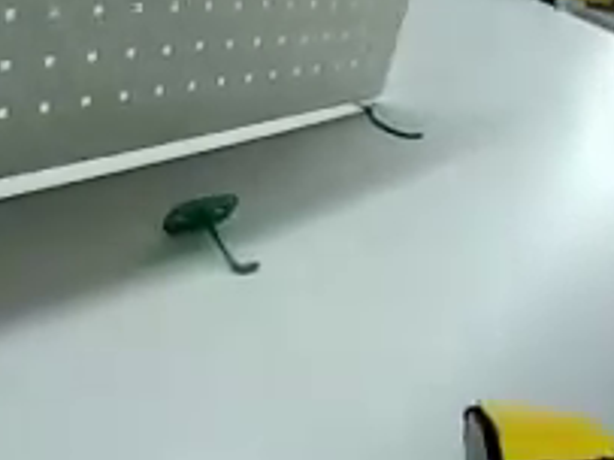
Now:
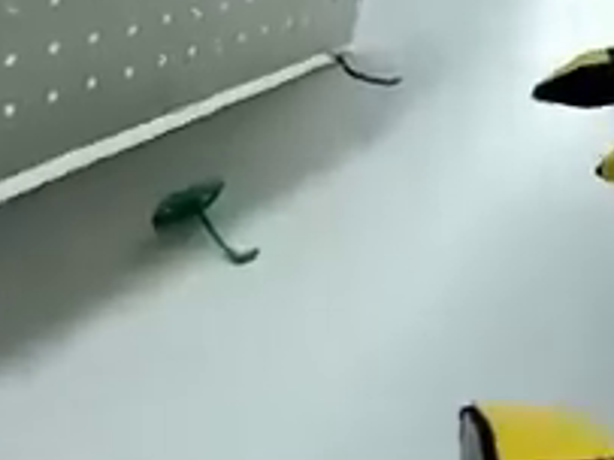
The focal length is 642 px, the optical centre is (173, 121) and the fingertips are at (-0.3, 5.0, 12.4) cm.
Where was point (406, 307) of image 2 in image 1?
[406, 332]
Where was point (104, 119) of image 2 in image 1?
[132, 132]
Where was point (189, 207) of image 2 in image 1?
[200, 218]
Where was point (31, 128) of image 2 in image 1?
[63, 128]
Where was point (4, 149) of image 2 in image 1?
[35, 143]
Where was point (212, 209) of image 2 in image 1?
[224, 224]
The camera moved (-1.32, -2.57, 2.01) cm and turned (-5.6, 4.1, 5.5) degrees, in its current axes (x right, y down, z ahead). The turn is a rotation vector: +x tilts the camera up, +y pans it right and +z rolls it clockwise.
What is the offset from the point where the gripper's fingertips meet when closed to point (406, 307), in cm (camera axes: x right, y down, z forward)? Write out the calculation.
In image 1: (406, 332)
Lens distortion: noticeable, but triangulation still works here
Without the rotation = (406, 332) rotated by (5.6, -4.1, -5.5) degrees = (365, 241)
Parallax in y = 241 − 307 = -66 px
Pixels from centre = 241 − 121 = 120 px
Depth = (focal length × move down − pixels from centre × move ahead) / parallax = (642 × (-2.57) − 120 × 2.01) / (-66) = (-1649.94 − 241.2) / (-66) = -1891.14 / (-66) = 28.7 cm
Right of the camera ≈ 11.2 cm
Down from the camera ≈ 8.9 cm
From the fingertips = (right, down, depth) − fingertips = (11.2, 8.9, 28.7) − (-0.3, 5.0, 12.4) = (11.5, 3.9, 16.3) cm
Would closing now pinch that exact spot? no
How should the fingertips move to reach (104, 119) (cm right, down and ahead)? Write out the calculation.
In image 1: (132, 132)
Lens distortion: small
Without the rotation = (132, 132) rotated by (5.6, -4.1, -5.5) degrees = (84, 75)
Parallax in y = 75 − 119 = -44 px
Pixels from centre = 75 − 121 = -46 px
Depth = (focal length × move down − pixels from centre × move ahead) / parallax = (642 × (-2.57) − (-46) × 2.01) / (-44) = (-1649.94 − (-92.46)) / (-44) = -1557.48 / (-44) = 35.4 cm
Right of the camera = (x − centre x) × depth / focal length = (104 − 173) × 35.4 / 642 = -3.8 cm
Down from the camera = (y − centre y) × depth / focal length = (119 − 121) × 35.4 / 642 = -0.1 cm
From the fingertips = (right, down, depth) − fingertips = (-3.8, -0.1, 35.4) − (-0.3, 5.0, 12.4) = (-3.5, -5.1, 23.0) cm
Would closing now pinch that exact spot? no
